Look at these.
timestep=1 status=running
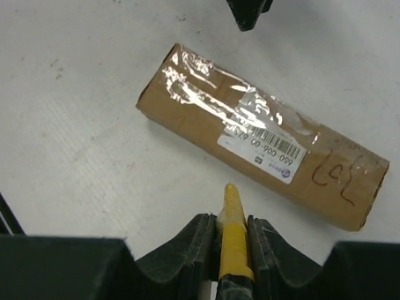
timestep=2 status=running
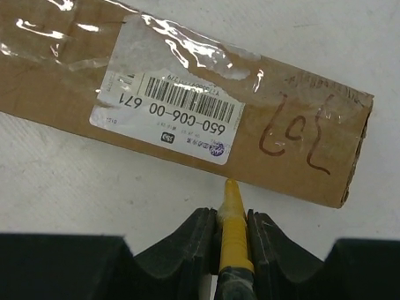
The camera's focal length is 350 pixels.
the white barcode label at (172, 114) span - 7.1 cm
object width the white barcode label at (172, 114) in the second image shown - 3.4 cm
